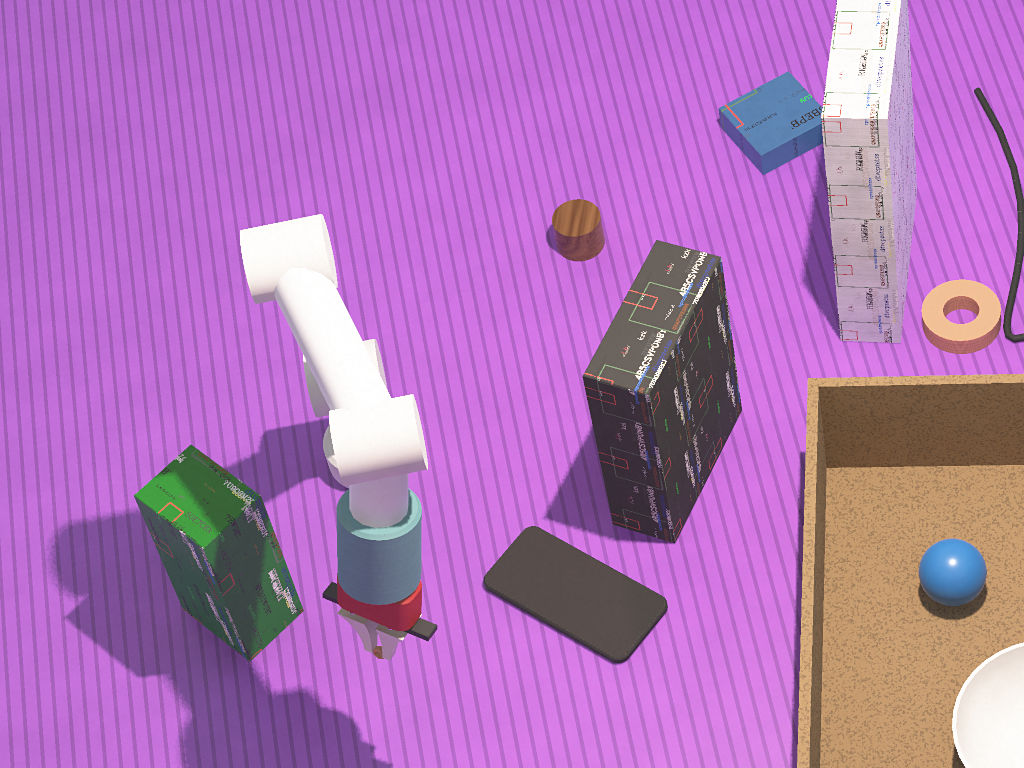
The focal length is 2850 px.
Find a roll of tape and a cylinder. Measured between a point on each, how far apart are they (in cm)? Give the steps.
Roll of tape: at (961, 333), depth ≈ 251.6 cm
Cylinder: at (578, 230), depth ≈ 263.0 cm
Gap in the image plane ≈ 34.9 cm
Depth gap = 263.0 − 251.6 = 11.4 cm
Straight-line distance = √(gap in the image plane² + depth gap²) = √(34.9² + 11.4²) = 36.7 cm
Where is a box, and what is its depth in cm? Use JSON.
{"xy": [870, 165], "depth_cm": 235.8}
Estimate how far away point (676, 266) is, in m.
2.355
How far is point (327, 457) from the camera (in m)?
2.519
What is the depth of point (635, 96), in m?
2.771
